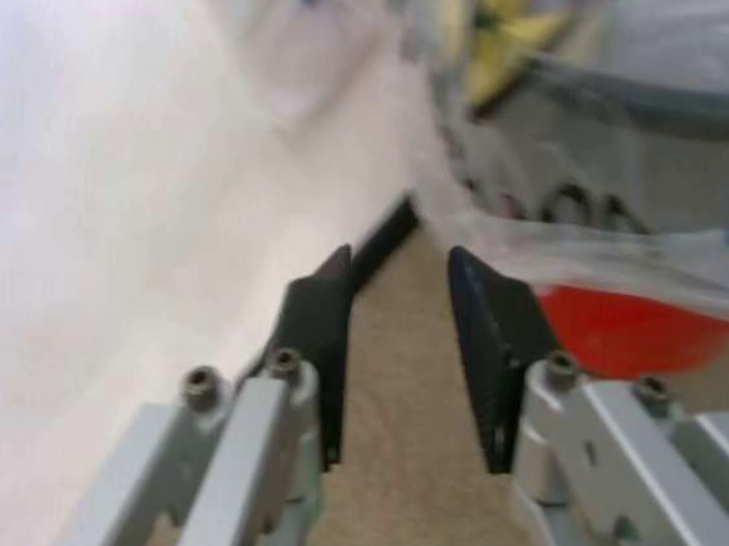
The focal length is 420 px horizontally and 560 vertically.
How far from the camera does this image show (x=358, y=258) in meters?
0.538

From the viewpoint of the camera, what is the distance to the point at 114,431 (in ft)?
1.496

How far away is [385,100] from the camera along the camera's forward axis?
0.457 meters

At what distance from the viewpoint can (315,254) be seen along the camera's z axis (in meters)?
0.500
